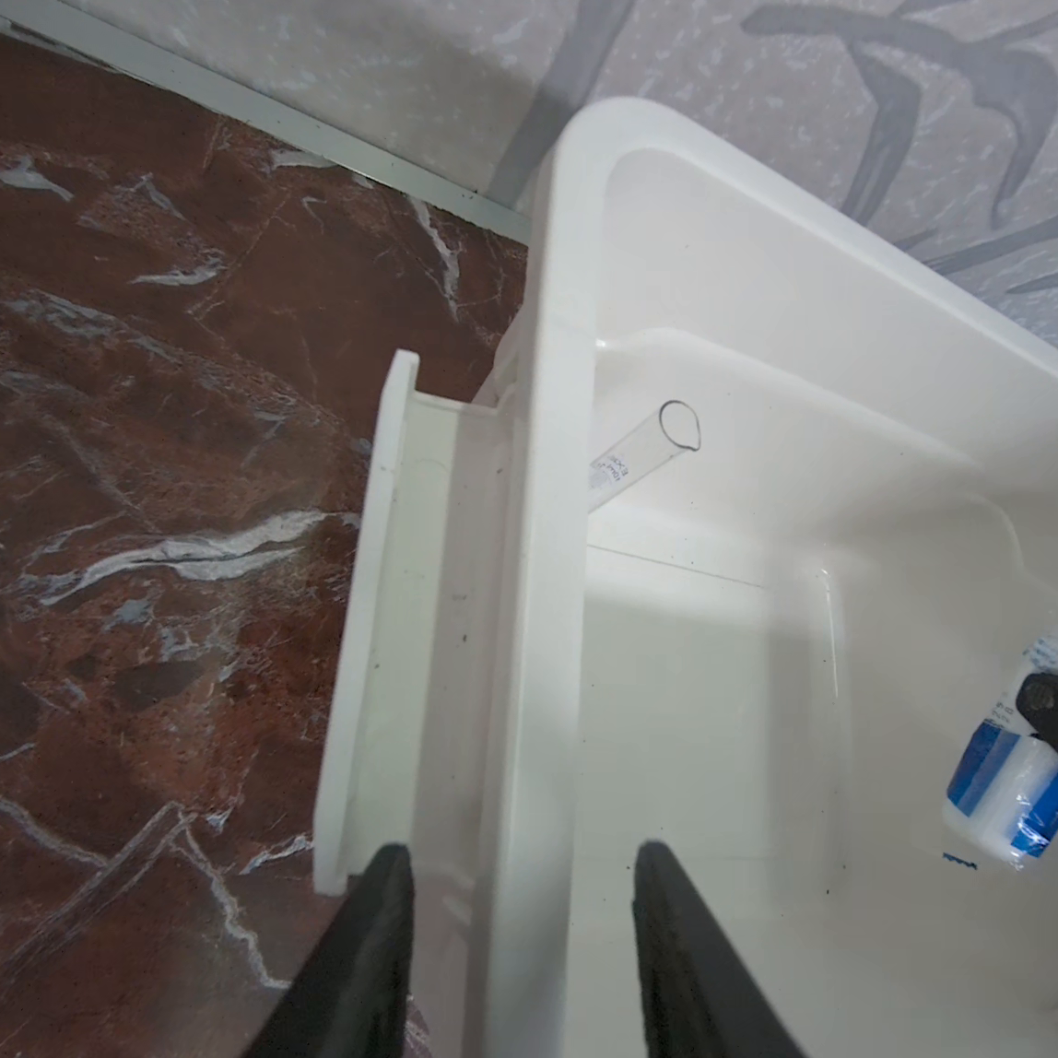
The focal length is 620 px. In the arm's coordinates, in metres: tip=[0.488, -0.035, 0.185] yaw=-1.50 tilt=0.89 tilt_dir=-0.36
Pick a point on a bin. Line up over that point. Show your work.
Bin: pixel (715, 664)
Where the gripper would land: (513, 882)
Error right in the picture ≈ 0.203 m
Error up in the picture ≈ 0.057 m
Picture right, in the arm's axes = (cos(yaw), sin(yaw)) = (cos(-1.50), sin(-1.50)) = (0.071, -0.997)
Picture up, in the arm's axes = (-sin(yaw), cos(yaw)) = (0.997, 0.071)
Move = error right × picture right + error up × picture up = 0.203 × (0.071, -0.997) + 0.057 × (0.997, 0.071) = (0.071, -0.198) m
New position = tip + move = (0.488, -0.035) + (0.071, -0.198) = (0.559, -0.233) m
Length of the move = √(0.071² + (-0.198)²) = 0.210 m
Lined up before the move (within 0.02 m)? 0.210 ≥ 0.02, so no
